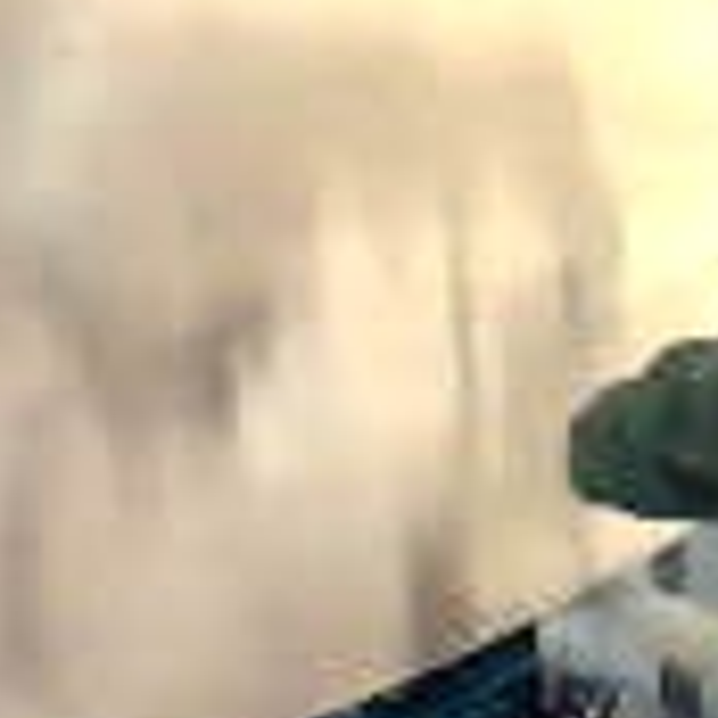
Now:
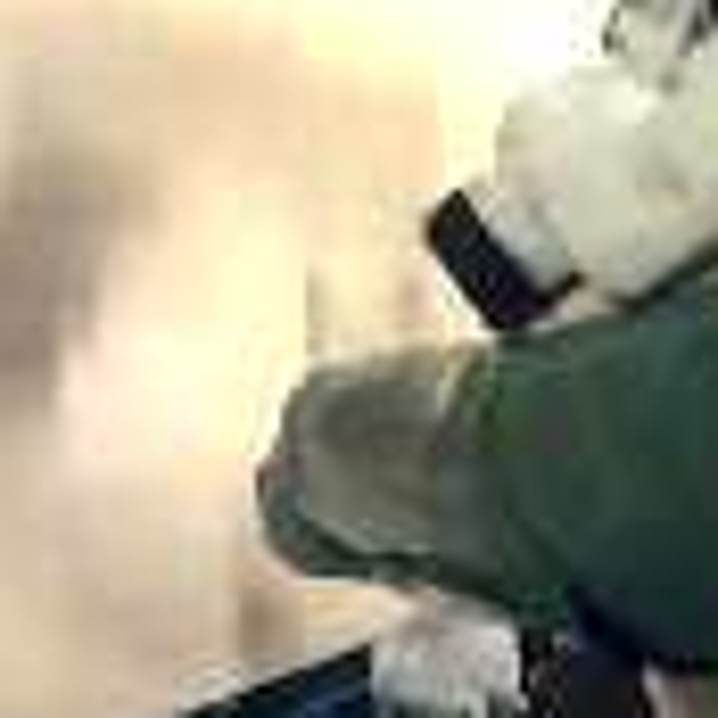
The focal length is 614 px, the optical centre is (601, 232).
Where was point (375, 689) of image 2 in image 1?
[543, 666]
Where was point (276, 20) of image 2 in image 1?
[390, 18]
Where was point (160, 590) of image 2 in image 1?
[357, 587]
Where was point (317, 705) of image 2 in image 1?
[485, 688]
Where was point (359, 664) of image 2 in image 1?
[525, 643]
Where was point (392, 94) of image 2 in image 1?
[513, 76]
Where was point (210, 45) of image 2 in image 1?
[330, 51]
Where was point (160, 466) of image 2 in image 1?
[332, 466]
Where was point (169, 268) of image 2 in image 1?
[321, 272]
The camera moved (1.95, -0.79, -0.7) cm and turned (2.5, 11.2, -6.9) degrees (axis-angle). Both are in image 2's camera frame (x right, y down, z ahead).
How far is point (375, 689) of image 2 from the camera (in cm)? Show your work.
In image 1: (543, 666)
Lens distortion: too large to triangulate
Estimated depth ≈ 45.0 cm
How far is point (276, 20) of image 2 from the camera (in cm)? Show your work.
In image 1: (390, 18)
Lens distortion: too large to triangulate
Estimated depth ≈ 39.3 cm
